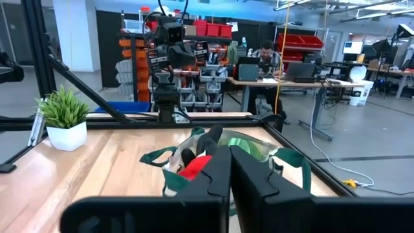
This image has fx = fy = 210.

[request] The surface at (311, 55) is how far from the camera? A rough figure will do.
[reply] 15 feet
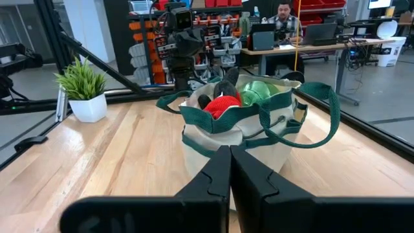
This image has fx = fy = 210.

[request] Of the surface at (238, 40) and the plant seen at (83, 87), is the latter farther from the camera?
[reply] No
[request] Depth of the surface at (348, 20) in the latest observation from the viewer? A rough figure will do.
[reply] 15 feet
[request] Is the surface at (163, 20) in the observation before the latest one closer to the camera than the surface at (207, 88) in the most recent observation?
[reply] No
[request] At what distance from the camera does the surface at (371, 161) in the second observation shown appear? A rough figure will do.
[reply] 1 foot
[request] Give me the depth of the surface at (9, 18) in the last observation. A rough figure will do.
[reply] 15 feet
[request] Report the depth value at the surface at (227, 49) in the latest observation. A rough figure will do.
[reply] 8 feet
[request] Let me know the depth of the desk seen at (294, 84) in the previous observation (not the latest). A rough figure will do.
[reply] 8 feet
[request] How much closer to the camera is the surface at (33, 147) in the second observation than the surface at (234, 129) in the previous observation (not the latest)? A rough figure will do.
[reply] 1 foot
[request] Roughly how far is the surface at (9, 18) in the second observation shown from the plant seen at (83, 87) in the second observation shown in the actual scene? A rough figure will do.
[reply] 20 feet
